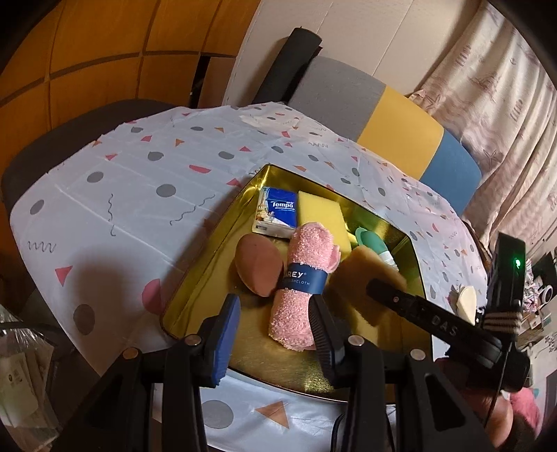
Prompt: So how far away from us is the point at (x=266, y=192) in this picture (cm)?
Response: about 29.0 centimeters

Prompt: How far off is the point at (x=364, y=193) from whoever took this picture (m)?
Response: about 0.483 meters

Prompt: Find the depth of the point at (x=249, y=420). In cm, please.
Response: about 13.6 centimeters

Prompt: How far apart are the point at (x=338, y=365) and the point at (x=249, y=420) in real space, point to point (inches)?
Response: about 5.3 inches

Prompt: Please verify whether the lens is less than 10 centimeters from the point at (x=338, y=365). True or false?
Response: true

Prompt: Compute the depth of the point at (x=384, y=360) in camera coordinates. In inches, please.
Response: about 2.6 inches

